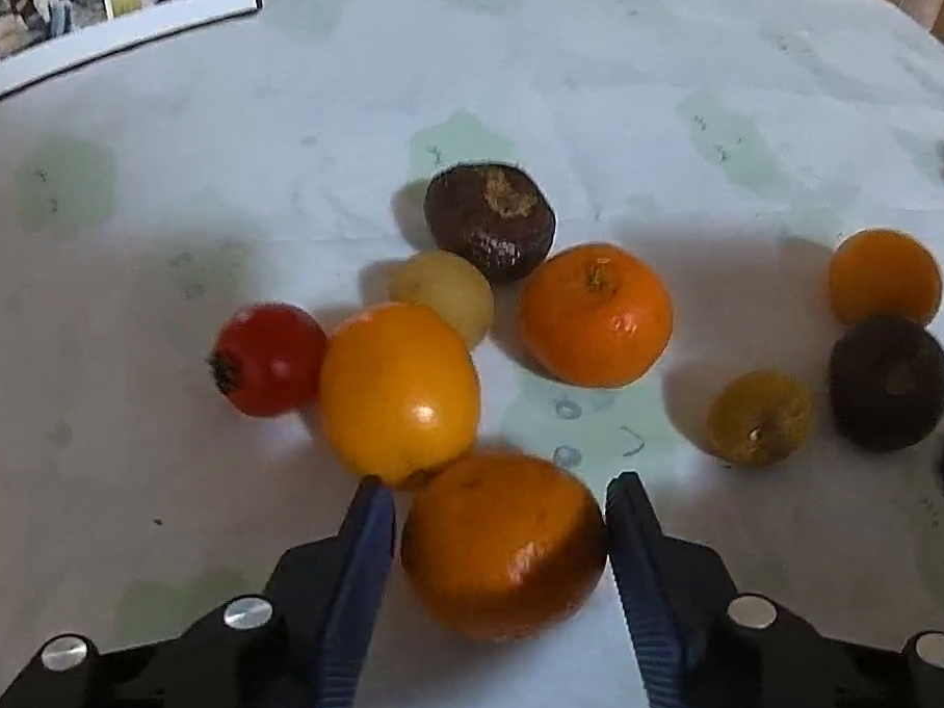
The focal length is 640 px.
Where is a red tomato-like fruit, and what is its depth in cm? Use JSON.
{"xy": [268, 360], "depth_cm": 13.9}
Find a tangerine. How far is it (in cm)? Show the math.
Pixel: (596, 315)
Edges: (518, 316), (674, 316)
Size in pixels = 674 - 518 = 156 px
Physical size ≈ 4.0 cm
Distance from the camera = focal length * physical size / size in pixels = 640 * 4.0 / 156 = 16.4 cm
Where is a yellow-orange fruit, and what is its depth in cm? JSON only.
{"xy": [400, 393], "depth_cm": 12.9}
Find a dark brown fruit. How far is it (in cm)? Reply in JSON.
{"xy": [492, 221], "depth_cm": 18.0}
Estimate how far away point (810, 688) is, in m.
0.059
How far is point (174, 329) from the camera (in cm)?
16.6
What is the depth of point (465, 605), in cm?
10.6
